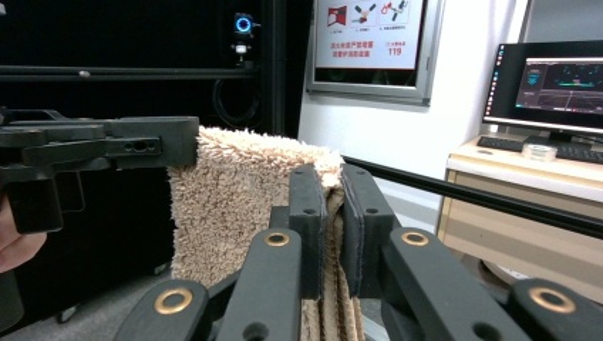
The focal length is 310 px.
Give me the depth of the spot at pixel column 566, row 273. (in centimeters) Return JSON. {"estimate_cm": 105.1}
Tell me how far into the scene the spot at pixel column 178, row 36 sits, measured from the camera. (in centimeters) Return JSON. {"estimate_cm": 118.7}
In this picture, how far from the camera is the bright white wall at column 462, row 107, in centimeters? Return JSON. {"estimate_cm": 120.1}
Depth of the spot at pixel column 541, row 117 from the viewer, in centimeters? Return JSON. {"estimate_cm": 129.7}
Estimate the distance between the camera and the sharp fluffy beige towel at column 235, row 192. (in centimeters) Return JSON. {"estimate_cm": 16.6}
